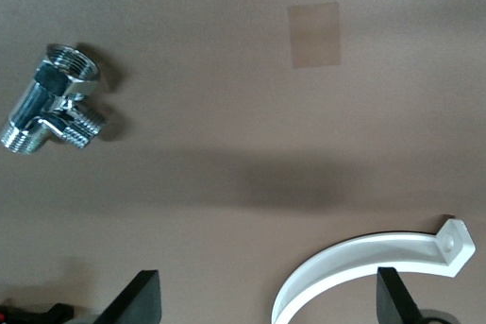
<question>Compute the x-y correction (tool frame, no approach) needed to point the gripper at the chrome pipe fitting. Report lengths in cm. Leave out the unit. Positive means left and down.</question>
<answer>(+10.5, -7.5)</answer>
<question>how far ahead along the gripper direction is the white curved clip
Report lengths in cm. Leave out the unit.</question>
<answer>4.8</answer>
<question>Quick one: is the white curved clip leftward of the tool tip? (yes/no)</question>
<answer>No.</answer>
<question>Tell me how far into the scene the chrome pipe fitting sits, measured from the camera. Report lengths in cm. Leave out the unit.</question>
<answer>17.2</answer>
